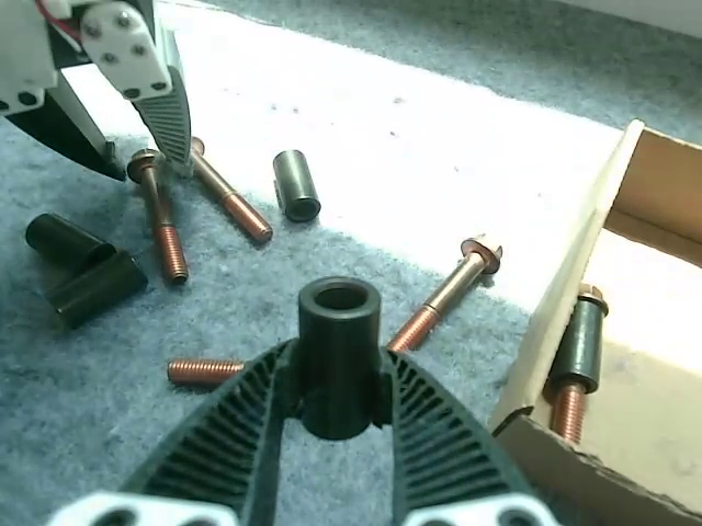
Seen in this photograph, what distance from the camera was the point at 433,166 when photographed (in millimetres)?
271

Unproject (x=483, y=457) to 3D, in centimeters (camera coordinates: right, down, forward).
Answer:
(2.1, 3.4, 8.7)

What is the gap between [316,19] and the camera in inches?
13.80

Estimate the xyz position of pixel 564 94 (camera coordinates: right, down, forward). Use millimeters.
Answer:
(127, -108, 316)

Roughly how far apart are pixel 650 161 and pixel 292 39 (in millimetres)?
233

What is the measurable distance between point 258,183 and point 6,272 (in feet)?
0.387

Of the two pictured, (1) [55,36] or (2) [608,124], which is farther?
(2) [608,124]

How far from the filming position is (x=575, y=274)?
16.9 centimetres

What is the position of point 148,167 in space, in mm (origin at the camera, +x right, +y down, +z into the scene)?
(-104, -47, 241)

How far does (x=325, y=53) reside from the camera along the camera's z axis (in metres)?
0.327

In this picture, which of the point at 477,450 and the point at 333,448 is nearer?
the point at 477,450

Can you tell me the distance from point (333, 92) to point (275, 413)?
242mm

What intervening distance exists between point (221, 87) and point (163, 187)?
0.303 ft

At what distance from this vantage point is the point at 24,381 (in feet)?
0.618

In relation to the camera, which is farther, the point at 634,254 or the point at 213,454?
the point at 634,254

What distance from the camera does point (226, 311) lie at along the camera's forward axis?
21.1 centimetres

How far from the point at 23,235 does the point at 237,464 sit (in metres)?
0.201

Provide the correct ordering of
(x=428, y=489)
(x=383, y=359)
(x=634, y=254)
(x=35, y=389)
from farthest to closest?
(x=634, y=254)
(x=35, y=389)
(x=383, y=359)
(x=428, y=489)

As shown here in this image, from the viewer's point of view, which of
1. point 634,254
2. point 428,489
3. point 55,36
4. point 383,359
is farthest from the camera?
point 634,254

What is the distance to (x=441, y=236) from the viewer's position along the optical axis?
0.795 ft

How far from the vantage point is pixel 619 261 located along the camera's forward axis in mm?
237

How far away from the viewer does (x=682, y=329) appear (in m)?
0.218

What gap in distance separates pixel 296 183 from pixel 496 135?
0.416 feet
